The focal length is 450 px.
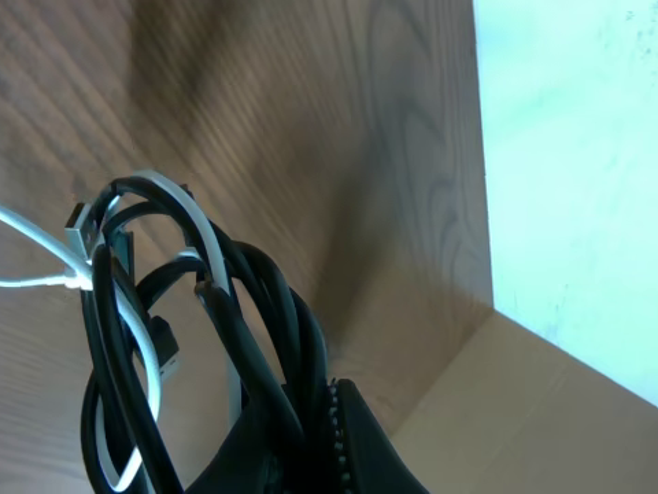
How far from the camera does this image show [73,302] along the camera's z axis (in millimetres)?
269

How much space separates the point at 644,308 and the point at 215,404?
55.1cm

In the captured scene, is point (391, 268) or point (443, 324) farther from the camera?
point (443, 324)

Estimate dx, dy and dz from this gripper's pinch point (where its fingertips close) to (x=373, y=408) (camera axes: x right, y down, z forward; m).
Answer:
(0.080, 0.240, 0.666)

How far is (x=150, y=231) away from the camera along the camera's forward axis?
0.283 metres

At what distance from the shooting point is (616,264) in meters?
0.559

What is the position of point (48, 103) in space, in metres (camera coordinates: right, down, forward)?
(-0.136, -0.069, 0.208)

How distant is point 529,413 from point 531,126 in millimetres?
606

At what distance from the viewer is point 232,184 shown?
31.1 centimetres

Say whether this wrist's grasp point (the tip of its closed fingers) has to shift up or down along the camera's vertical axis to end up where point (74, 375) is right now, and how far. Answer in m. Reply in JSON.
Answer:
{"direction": "down", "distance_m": 0.054}

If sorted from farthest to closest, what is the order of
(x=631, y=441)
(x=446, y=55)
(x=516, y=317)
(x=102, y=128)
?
(x=516, y=317)
(x=631, y=441)
(x=446, y=55)
(x=102, y=128)

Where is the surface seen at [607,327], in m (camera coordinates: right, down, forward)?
(0.429, 0.124, 0.700)

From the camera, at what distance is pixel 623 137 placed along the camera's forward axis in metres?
0.408

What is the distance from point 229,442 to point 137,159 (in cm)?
22.6

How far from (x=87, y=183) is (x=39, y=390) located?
0.148 m

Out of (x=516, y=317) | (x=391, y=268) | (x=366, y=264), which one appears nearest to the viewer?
(x=366, y=264)

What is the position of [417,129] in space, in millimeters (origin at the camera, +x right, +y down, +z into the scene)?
(86, -114, 439)

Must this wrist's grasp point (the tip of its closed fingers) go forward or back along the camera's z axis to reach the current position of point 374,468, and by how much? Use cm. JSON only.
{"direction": "back", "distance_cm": 3.4}

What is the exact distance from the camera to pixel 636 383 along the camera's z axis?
2.569 feet

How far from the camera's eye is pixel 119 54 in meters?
0.220

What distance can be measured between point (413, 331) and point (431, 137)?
1.141 feet

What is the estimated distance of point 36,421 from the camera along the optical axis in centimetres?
29.3

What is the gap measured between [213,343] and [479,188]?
41.5cm

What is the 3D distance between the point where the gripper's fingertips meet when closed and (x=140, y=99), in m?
0.207

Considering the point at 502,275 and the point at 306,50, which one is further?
the point at 502,275

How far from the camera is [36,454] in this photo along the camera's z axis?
30.7 cm

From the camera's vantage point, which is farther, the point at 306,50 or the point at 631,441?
the point at 631,441
